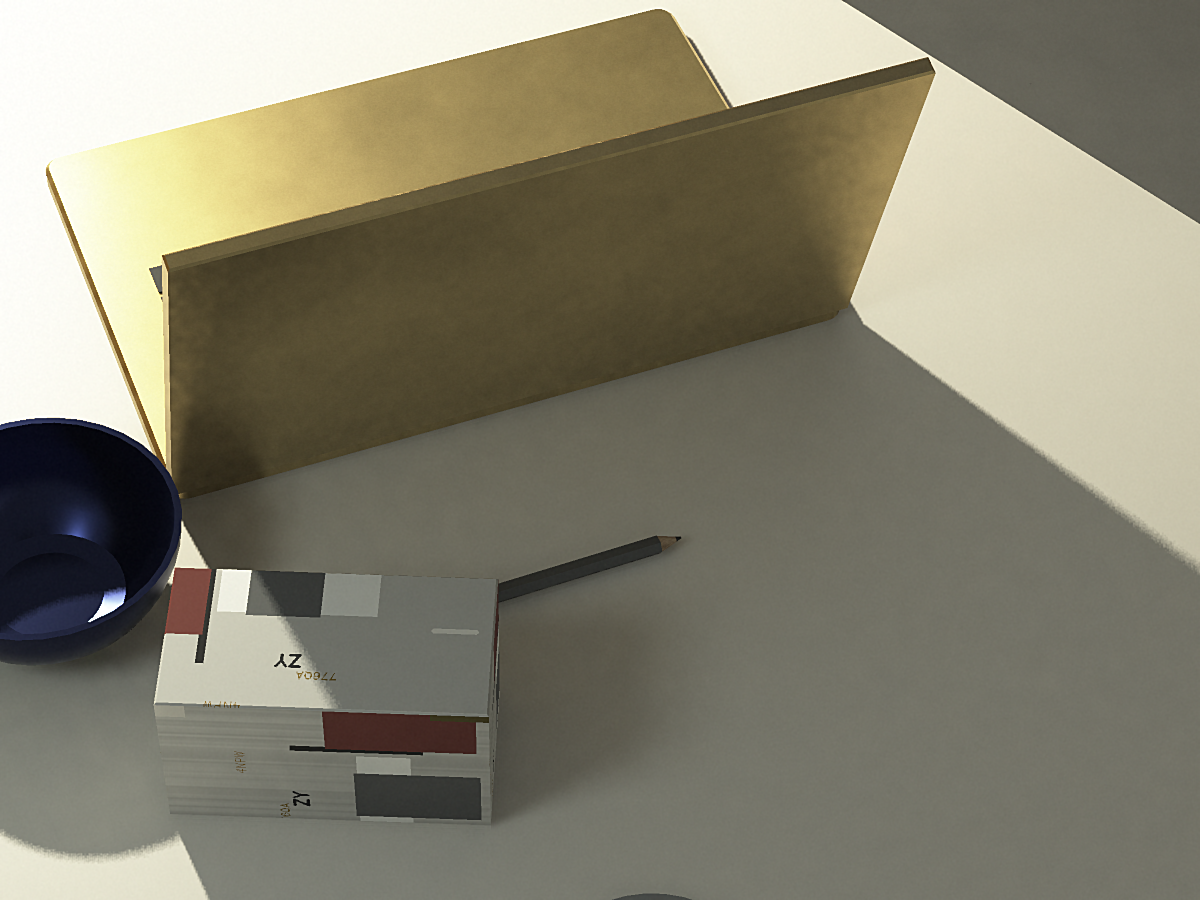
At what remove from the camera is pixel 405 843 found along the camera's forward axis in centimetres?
126.7

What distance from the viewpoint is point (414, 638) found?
1.240 meters

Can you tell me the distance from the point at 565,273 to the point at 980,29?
149.4 cm

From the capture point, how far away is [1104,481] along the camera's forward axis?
4.579 ft

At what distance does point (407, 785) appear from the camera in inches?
49.32

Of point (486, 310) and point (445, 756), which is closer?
point (445, 756)

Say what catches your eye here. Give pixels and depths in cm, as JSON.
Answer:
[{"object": "laptop", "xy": [470, 250], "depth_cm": 126.9}]

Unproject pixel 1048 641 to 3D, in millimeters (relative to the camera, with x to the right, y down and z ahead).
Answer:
(188, 80, 1338)

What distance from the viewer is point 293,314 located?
49.75 inches

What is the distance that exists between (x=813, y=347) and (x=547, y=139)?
0.565ft

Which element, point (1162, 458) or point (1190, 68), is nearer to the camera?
point (1162, 458)

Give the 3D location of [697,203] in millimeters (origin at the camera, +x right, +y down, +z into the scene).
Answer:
(40, -101, 1304)

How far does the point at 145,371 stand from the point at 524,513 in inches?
7.20

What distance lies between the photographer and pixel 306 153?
4.939ft

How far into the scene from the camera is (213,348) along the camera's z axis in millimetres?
1265

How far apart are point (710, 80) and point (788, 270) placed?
183 millimetres

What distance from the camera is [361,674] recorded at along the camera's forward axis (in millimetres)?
1228

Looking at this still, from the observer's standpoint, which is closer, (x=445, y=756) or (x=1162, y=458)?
(x=445, y=756)
